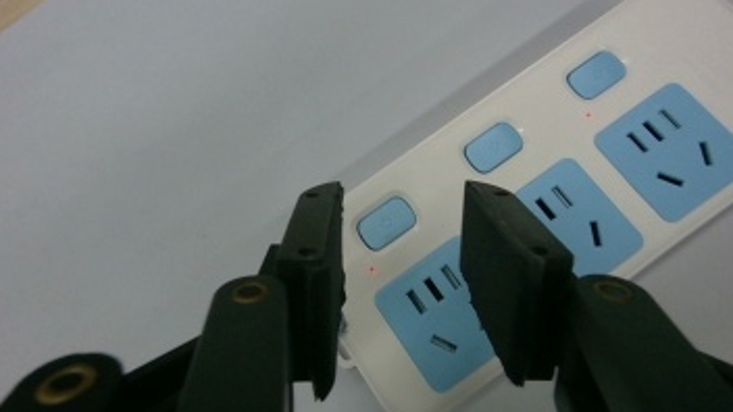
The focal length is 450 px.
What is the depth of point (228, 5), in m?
0.209
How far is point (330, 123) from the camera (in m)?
0.188
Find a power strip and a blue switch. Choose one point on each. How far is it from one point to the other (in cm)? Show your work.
Power strip: pixel (646, 123), depth ≈ 14.1 cm
Blue switch: pixel (600, 71), depth ≈ 14.8 cm
Offset in the image plane ≈ 2.1 cm
Depth offset = 14.8 - 14.1 = 0.7 cm
Total distance = √(offset in the image plane² + depth offset²) = √(2.1² + 0.7²) = 2.2 cm
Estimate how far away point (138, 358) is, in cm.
17.2
